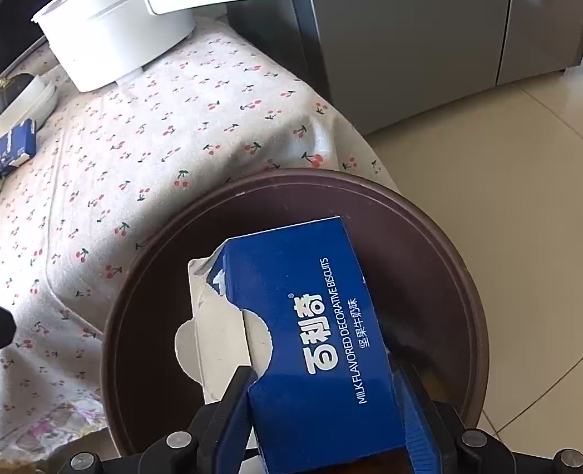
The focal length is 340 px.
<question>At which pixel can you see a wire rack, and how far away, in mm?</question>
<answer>This photo doesn't show any wire rack.</answer>
<question>Point to a round brown trash bin.</question>
<answer>x=141, y=296</answer>
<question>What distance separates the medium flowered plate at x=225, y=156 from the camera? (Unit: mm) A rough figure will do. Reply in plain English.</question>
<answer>This image doesn't seem to have a medium flowered plate in it.</answer>
<question>the depth at pixel x=301, y=385? (Unit: mm) A rough figure will do. Reply in plain English.</question>
<answer>Its depth is about 100 millimetres.</answer>
